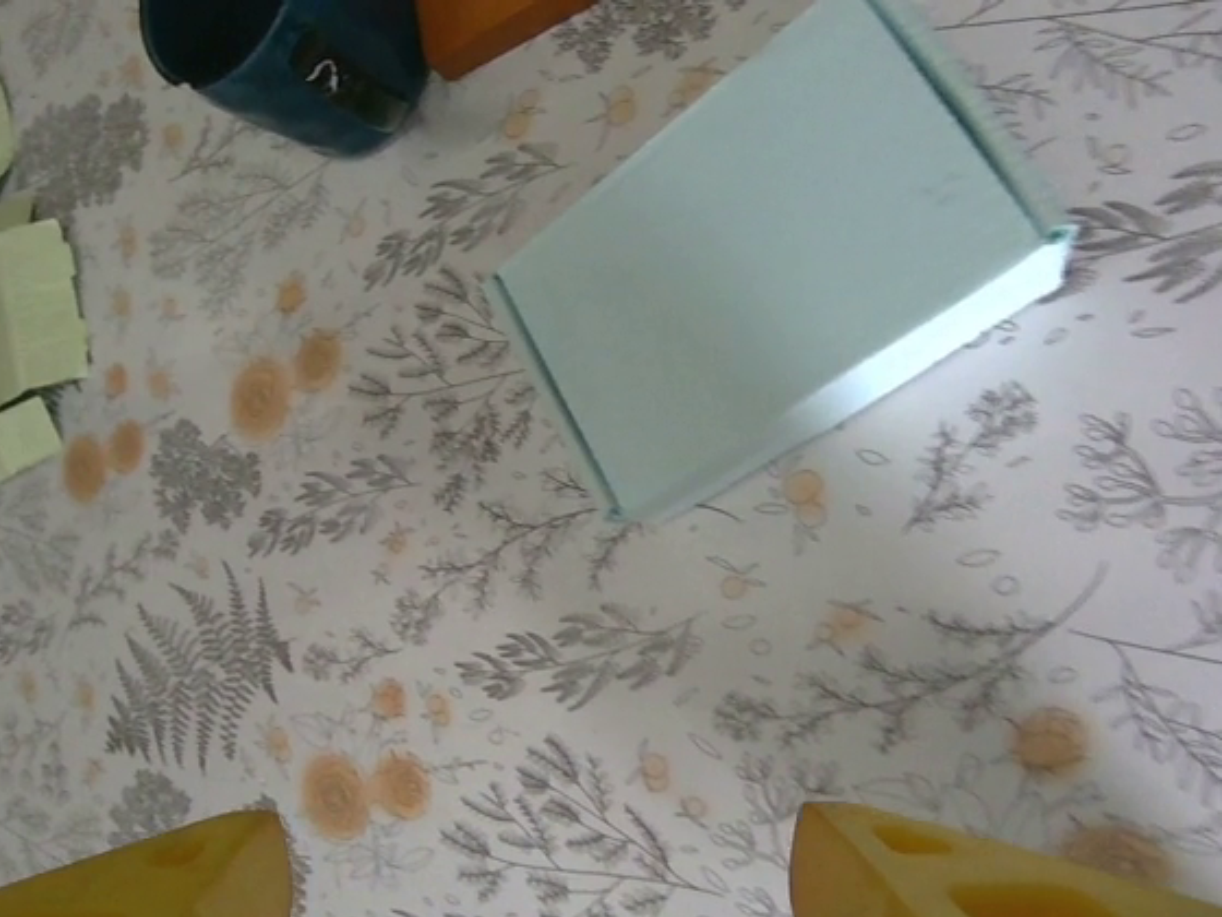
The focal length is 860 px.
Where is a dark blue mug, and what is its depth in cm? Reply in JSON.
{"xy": [328, 75], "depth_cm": 31.2}
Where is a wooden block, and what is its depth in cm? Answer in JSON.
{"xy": [468, 33], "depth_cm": 34.5}
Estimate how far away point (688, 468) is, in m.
0.270
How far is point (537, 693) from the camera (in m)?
0.342
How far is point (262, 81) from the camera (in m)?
0.319
